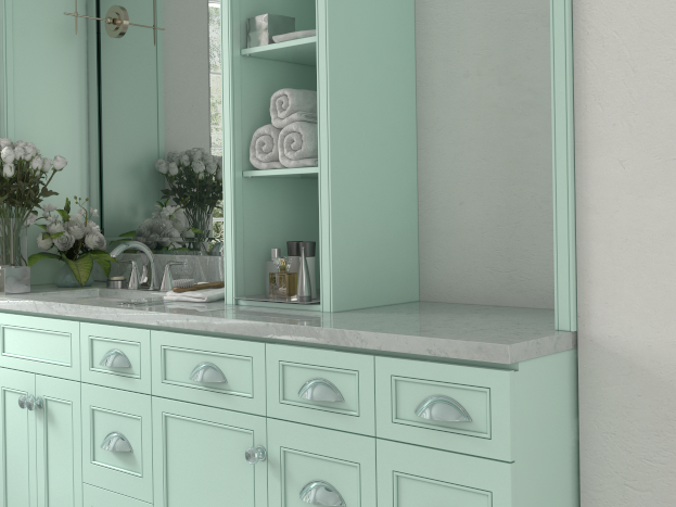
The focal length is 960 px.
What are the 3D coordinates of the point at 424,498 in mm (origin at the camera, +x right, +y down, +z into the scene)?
(215, 605, 2404)

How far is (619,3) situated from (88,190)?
2.94 m

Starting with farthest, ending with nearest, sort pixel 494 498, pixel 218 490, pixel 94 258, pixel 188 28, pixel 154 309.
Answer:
pixel 94 258
pixel 188 28
pixel 154 309
pixel 218 490
pixel 494 498

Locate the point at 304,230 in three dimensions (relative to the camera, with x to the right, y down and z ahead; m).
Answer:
(-0.12, -0.08, 3.51)

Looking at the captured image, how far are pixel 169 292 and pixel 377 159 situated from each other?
94 centimetres

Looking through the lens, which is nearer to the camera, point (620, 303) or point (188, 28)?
point (620, 303)

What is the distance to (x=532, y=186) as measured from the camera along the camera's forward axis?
117 inches

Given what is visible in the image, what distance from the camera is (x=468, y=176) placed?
3131 mm

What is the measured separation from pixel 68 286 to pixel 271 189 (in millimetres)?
1283

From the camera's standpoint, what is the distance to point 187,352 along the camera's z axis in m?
3.01

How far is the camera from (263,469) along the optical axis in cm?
279

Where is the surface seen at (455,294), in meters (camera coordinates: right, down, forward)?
(0.39, 0.14, 3.19)

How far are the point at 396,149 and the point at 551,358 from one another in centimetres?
107

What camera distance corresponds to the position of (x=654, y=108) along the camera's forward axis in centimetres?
226

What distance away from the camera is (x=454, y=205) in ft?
10.4

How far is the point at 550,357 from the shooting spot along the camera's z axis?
2354 millimetres

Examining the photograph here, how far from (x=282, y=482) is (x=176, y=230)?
1.69m

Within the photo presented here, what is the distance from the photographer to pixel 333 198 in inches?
116

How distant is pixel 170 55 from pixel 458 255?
171 centimetres

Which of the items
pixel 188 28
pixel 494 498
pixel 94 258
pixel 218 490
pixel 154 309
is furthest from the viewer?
pixel 94 258

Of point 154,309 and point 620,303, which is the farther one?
point 154,309

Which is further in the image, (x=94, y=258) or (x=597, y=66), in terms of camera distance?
(x=94, y=258)

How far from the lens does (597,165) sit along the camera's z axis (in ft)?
7.77
